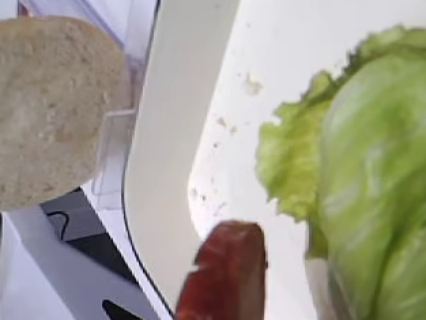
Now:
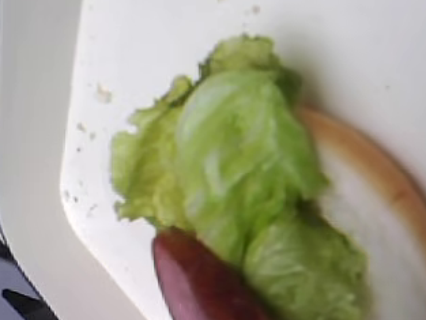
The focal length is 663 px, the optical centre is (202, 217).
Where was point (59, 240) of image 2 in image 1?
[180, 238]
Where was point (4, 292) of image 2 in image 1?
[105, 302]
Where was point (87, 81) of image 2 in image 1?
[236, 72]
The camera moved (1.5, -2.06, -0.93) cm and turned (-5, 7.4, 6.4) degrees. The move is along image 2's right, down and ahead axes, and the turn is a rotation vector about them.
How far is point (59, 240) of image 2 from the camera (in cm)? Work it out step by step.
Same point in image 1: (180, 238)
Lens distortion: small
Corrected for the turn = (180, 238) rotated by (5, -7.4, -6.4) degrees = (93, 187)
Parallax in y = 187 - 240 = -53 px
Pixels from centre = 187 - 217 = -30 px
Depth = (focal length * move down - pixels from centre * move ahead) / parallax = (663 * (-2.06) - (-30) * (-0.93)) / (-53) = (-1365.78 - 27.9) / (-53) = -1393.68 / (-53) = 26.3 cm
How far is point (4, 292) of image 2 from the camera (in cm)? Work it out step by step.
Same point in image 1: (105, 302)
Lens distortion: small
Corrected for the turn = (105, 302) rotated by (5, -7.4, -6.4) degrees = (24, 261)
Parallax in y = 261 - 292 = -31 px
Pixels from centre = 261 - 217 = 44 px
Depth = (focal length * move down - pixels from centre * move ahead) / parallax = (663 * (-2.06) - 44 * (-0.93)) / (-31) = (-1365.78 - (-40.92)) / (-31) = -1324.86 / (-31) = 42.7 cm
